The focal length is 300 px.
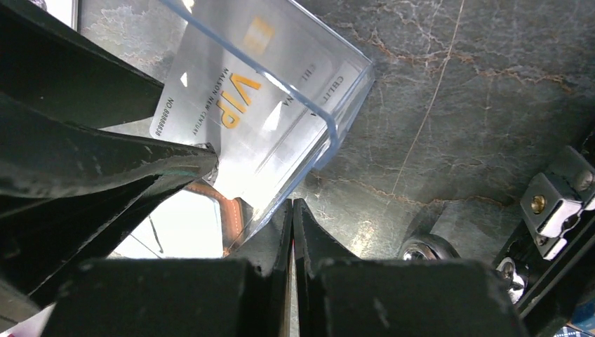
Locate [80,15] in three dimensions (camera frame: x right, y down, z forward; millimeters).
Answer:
(-111, -79, 154)

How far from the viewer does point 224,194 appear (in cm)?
14.9

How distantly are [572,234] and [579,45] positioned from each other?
5.7cm

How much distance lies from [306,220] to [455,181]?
0.215 ft

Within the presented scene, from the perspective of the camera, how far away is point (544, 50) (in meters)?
0.09

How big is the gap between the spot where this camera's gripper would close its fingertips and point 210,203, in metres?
0.05

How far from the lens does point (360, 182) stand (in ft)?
0.47

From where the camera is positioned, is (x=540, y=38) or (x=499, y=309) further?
(x=540, y=38)

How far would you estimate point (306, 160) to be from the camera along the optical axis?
128 millimetres

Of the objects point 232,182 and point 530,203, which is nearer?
point 530,203

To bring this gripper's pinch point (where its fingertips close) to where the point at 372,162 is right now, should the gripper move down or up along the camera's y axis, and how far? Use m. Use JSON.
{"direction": "up", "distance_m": 0.020}

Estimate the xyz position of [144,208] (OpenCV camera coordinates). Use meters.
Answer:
(-0.059, 0.015, 0.118)

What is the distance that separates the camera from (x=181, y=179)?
0.12 metres

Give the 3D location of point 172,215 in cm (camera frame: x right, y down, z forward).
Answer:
(-7.8, 2.9, 19.2)

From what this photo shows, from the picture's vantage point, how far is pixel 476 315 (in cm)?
3.0

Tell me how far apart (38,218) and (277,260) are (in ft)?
0.22

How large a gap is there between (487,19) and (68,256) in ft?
0.48

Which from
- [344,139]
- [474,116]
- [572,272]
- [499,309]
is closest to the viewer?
[499,309]

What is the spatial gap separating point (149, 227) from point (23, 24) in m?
0.15

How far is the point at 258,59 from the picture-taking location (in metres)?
0.11

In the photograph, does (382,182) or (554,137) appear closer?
(554,137)

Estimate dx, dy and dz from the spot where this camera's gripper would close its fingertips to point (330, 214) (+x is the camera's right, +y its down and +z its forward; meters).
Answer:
(0.019, 0.006, 0.010)

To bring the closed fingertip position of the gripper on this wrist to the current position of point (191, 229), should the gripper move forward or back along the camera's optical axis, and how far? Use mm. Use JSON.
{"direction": "forward", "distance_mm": 42}

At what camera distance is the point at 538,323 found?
0.10m

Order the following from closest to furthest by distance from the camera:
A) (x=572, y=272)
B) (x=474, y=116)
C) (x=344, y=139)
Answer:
(x=572, y=272), (x=474, y=116), (x=344, y=139)

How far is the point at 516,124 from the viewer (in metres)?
0.11
